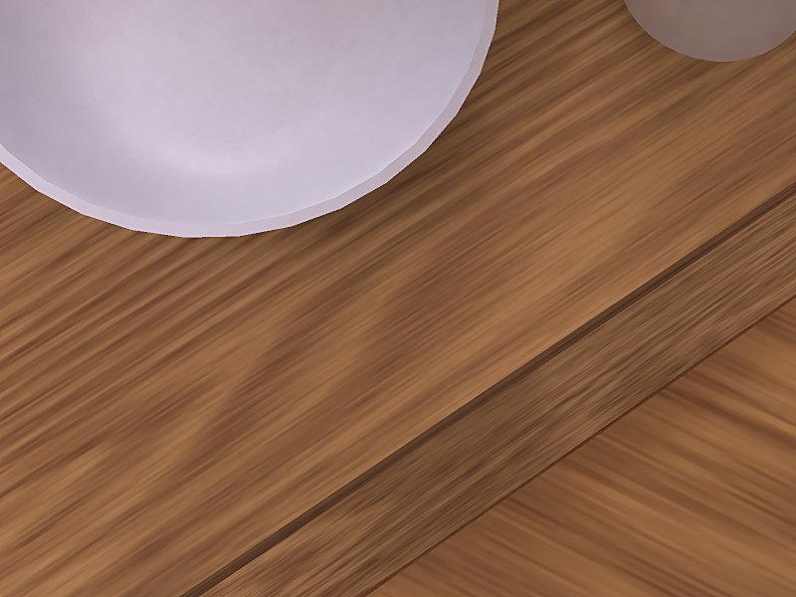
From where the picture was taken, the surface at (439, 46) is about 35.1 centimeters away.
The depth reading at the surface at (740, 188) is 36.6 centimeters.
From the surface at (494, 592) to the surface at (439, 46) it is 34.0 centimeters.
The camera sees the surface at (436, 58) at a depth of 35.0 centimeters.
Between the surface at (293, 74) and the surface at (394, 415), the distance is 9.6 centimeters.
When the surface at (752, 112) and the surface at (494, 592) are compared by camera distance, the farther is the surface at (494, 592).
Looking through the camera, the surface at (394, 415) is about 34.4 centimeters away.
